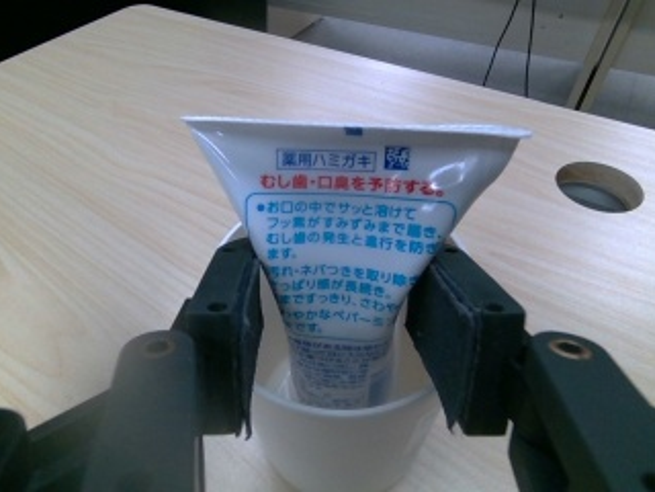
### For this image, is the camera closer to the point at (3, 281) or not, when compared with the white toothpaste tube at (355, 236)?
No

